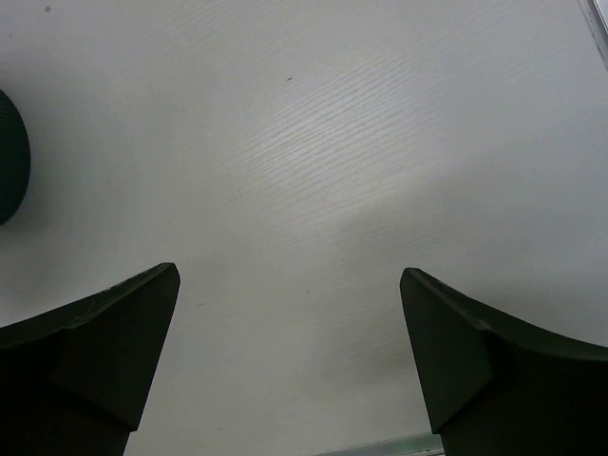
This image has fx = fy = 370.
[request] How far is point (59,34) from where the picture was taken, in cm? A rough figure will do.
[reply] Somewhere near 36 centimeters.
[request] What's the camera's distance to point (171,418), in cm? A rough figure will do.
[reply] 36 centimeters or so.
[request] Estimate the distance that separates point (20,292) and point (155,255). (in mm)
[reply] Approximately 192 millimeters.
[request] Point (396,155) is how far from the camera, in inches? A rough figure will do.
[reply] It's about 11 inches away.
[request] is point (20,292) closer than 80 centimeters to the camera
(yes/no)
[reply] yes
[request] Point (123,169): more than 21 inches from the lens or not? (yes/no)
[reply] no
